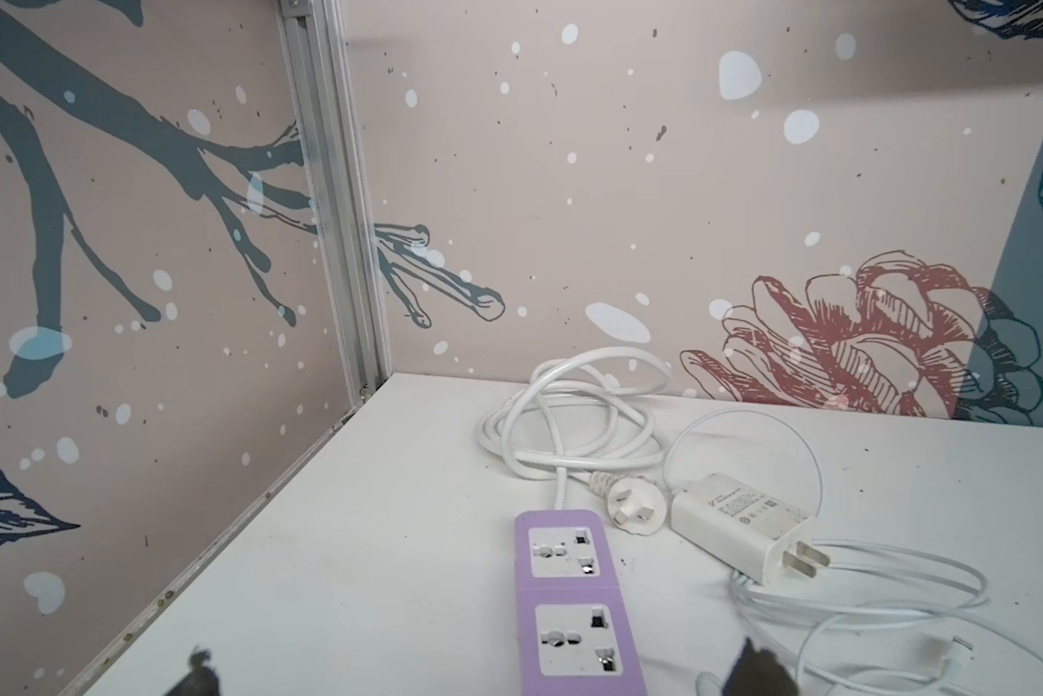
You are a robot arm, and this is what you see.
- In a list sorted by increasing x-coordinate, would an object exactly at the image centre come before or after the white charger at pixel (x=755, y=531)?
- Before
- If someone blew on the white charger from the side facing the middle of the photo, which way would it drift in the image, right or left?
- Right
